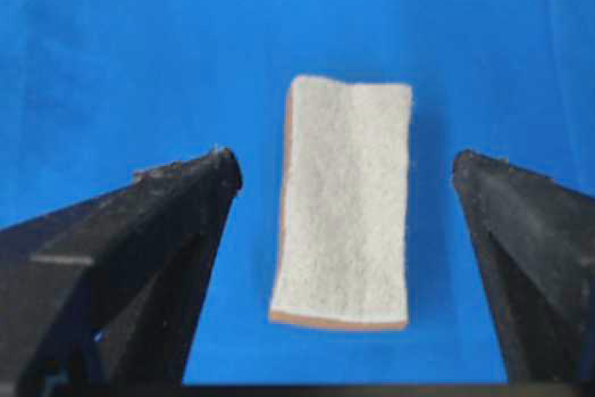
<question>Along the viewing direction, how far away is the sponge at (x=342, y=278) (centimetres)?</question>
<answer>30.6 centimetres</answer>
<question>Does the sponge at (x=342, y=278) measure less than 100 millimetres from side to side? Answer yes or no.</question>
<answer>yes</answer>
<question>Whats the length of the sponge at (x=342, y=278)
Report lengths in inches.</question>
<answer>4.3 inches</answer>
